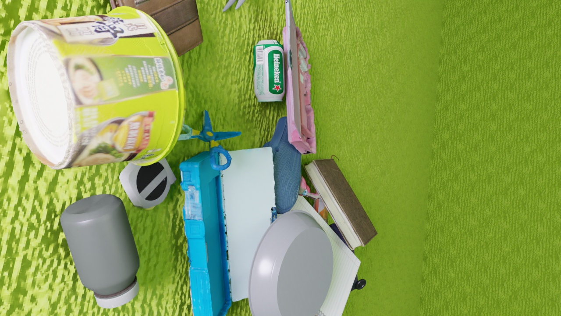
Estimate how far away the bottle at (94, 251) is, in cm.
41.2
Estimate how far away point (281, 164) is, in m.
0.70
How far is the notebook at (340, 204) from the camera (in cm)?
92.4
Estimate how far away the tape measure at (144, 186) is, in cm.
48.8
